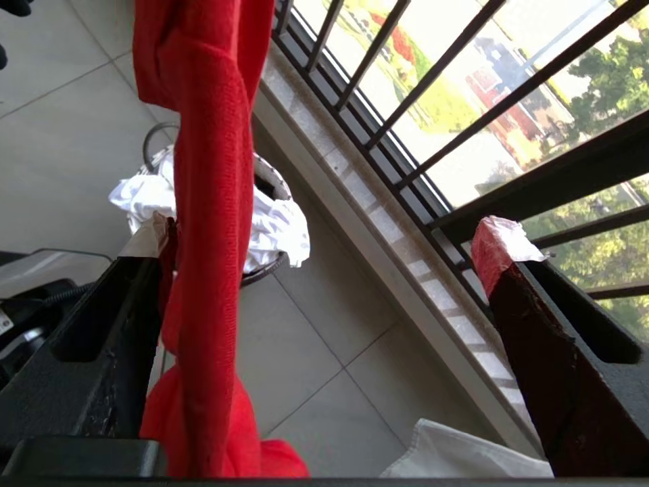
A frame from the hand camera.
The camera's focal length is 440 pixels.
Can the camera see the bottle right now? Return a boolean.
false
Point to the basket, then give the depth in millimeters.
x=270, y=182, 1017mm
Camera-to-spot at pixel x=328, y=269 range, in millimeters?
~1270mm
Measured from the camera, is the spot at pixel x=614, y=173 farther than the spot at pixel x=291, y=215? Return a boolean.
false
